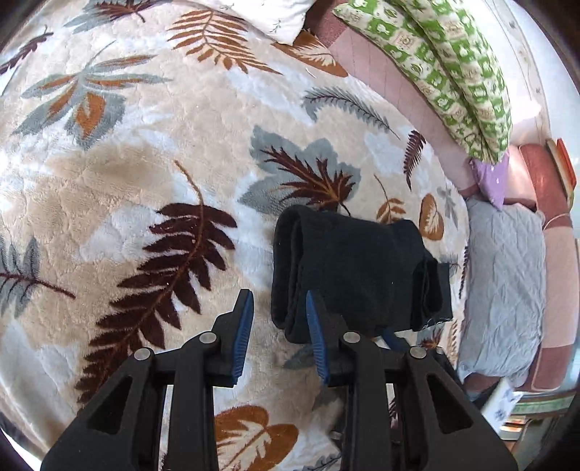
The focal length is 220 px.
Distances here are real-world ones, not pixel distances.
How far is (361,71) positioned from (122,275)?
513 mm

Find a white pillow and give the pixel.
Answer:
(268, 14)

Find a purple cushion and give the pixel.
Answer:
(491, 178)

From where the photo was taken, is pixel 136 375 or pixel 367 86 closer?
pixel 136 375

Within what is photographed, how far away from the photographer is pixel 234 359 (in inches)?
2.73

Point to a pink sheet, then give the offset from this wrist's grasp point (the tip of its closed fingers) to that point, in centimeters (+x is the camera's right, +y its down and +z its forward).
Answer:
[384, 69], offset (21.5, -38.1, 19.0)

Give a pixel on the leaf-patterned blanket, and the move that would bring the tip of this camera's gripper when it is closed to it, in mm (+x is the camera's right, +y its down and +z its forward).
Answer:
[137,152], offset (-108, -100, 6)

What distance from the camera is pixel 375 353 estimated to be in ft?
0.217

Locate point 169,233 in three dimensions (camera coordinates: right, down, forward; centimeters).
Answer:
(-7.7, -0.3, 14.5)

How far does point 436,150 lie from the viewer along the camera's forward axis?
466 millimetres

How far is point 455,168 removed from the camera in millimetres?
497

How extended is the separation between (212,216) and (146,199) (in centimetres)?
5.3

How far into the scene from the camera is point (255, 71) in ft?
0.703

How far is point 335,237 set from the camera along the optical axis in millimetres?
177

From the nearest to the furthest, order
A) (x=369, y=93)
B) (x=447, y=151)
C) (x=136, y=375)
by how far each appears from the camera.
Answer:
(x=136, y=375) → (x=369, y=93) → (x=447, y=151)

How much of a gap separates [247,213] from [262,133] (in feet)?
0.289

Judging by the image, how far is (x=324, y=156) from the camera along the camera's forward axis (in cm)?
24.7

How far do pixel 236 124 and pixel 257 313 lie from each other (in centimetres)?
17.2

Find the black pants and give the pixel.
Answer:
(357, 270)

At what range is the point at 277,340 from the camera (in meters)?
0.178

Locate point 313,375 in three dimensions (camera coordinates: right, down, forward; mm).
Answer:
(34, 138, 191)

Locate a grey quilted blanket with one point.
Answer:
(508, 283)

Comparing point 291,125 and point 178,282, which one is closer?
point 178,282
